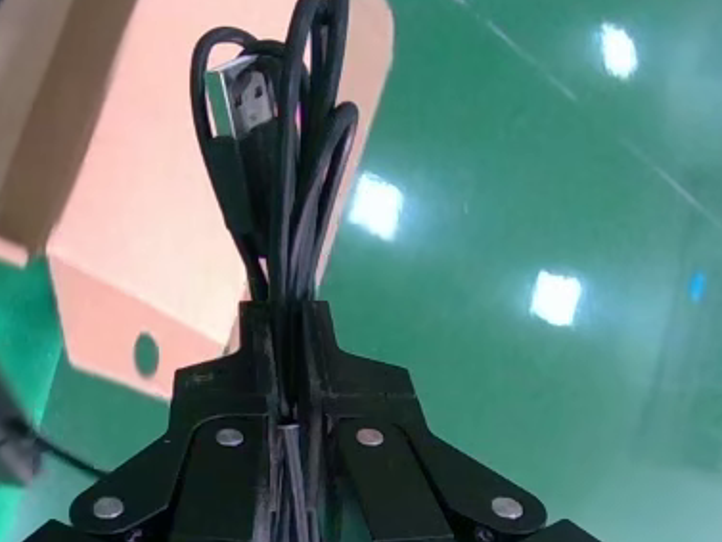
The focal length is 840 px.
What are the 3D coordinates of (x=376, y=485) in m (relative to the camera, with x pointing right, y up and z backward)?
(0.002, -0.027, -0.104)

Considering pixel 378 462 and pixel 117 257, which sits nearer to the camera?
pixel 378 462

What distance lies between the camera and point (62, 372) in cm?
42.7

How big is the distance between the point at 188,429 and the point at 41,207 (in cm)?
29.3

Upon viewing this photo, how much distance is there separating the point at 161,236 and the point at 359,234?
0.19 metres

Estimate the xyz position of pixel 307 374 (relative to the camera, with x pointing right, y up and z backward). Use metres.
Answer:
(-0.009, -0.017, -0.135)

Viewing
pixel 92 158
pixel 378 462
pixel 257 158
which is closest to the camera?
pixel 378 462

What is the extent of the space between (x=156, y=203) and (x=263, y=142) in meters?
0.31

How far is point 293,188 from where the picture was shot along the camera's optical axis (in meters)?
0.14

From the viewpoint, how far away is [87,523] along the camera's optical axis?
95 millimetres

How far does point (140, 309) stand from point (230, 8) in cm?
17.9

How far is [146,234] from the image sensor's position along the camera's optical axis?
17.34 inches

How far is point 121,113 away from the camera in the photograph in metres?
0.40

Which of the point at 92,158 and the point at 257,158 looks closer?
the point at 257,158

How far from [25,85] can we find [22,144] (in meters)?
0.03

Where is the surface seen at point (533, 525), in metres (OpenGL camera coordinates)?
(0.020, -0.030, -0.100)

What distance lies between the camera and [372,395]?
0.422 ft

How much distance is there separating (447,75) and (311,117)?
547mm

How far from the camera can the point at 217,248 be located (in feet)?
1.59

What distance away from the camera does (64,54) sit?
1.327ft

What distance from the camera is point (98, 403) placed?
0.45 meters

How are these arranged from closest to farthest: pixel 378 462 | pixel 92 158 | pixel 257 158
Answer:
pixel 378 462
pixel 257 158
pixel 92 158

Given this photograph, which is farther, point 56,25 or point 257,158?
point 56,25
